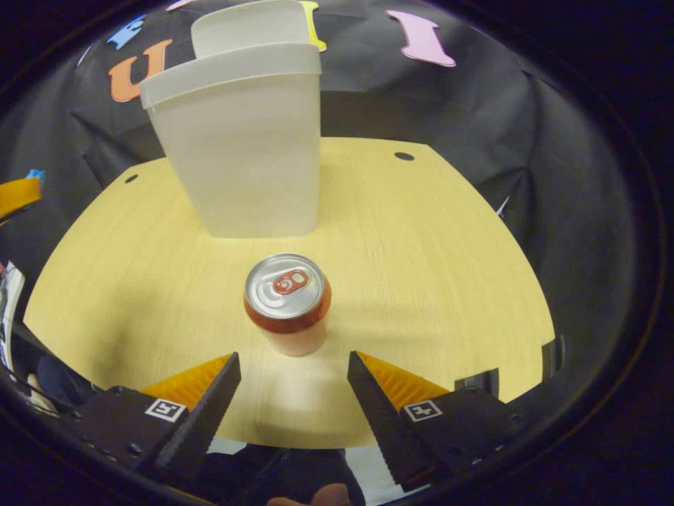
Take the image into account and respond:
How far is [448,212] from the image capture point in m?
0.386

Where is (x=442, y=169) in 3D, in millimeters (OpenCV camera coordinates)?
(292, -247, 511)

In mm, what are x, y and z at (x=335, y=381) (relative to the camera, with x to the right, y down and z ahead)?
(5, 146, 193)

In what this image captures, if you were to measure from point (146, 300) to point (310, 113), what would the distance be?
34.1cm

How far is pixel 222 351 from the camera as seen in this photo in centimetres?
19.9

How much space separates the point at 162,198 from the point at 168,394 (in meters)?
0.496

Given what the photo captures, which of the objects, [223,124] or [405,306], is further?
[405,306]

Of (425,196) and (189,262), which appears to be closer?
(189,262)

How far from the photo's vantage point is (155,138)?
0.488 m

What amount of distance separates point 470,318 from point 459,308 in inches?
0.88

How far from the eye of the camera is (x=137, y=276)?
0.243 m

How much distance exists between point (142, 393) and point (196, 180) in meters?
0.259

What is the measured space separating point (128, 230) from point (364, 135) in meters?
0.705

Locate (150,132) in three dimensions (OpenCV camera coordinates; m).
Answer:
(-0.616, -0.506, 0.462)

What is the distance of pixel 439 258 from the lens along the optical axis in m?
0.309

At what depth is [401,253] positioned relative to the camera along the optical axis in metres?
0.311

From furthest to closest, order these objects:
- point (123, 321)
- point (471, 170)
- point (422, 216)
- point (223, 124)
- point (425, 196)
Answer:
point (471, 170)
point (425, 196)
point (422, 216)
point (123, 321)
point (223, 124)

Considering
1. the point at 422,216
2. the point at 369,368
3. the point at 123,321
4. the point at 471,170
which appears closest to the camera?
the point at 369,368

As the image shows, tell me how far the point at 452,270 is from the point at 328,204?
23.3 centimetres

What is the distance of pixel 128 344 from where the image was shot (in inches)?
6.79

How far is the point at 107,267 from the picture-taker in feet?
0.795

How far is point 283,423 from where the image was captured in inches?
6.07

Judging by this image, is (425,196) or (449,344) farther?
(425,196)
